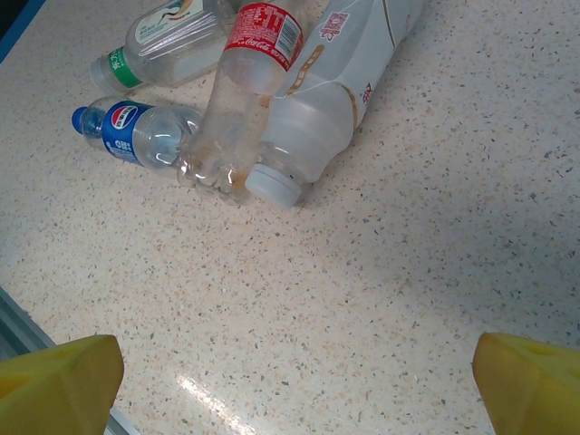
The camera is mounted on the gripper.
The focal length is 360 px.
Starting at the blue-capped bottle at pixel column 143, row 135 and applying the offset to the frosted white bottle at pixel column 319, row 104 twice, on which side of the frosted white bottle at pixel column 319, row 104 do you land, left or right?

right

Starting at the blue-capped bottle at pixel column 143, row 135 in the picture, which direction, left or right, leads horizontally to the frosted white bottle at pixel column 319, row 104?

right

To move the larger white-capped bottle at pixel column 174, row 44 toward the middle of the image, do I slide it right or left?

right

